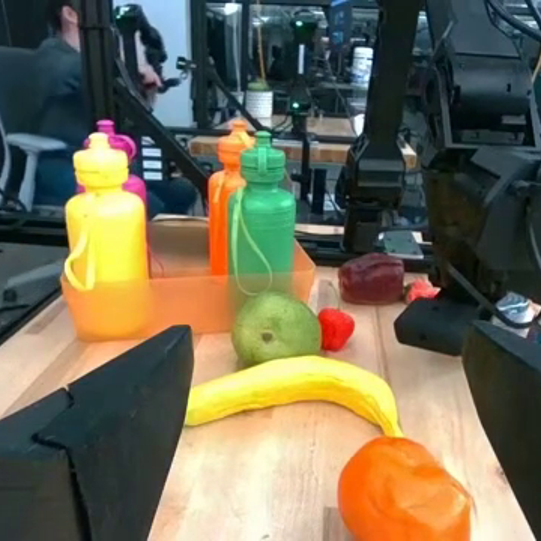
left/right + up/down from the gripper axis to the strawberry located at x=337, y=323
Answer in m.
0.032 metres right, then 0.170 metres down
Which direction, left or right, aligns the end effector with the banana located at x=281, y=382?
left
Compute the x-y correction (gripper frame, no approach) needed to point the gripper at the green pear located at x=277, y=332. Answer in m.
0.026 metres left, then 0.146 metres down
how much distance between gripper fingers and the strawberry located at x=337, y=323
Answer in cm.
38.2 centimetres
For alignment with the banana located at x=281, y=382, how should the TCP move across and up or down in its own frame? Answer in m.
0.021 metres left, then 0.171 metres down
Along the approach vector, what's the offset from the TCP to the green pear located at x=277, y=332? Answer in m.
0.277 metres
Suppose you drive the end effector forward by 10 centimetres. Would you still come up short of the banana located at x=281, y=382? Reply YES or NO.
YES
